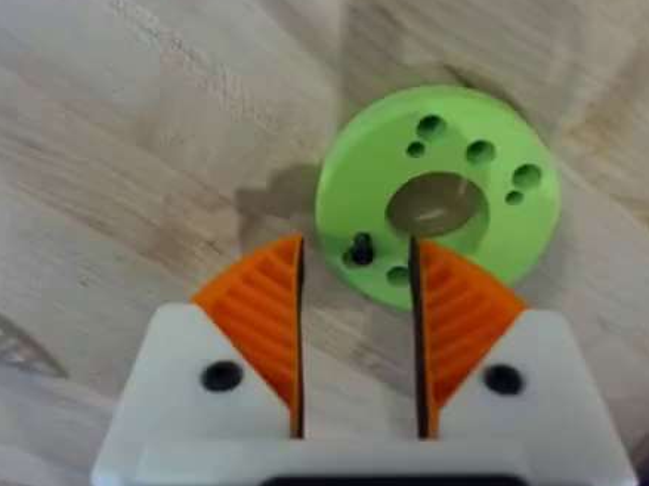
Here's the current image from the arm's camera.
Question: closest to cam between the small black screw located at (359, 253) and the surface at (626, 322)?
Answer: small black screw located at (359, 253)

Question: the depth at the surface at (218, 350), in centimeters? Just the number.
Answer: 15.5

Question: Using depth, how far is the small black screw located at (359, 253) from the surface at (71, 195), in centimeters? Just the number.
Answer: 11.6

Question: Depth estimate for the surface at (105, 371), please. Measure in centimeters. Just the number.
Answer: 27.1

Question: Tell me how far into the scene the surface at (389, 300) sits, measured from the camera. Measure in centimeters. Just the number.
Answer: 21.4

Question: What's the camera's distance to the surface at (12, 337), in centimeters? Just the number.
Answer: 26.2

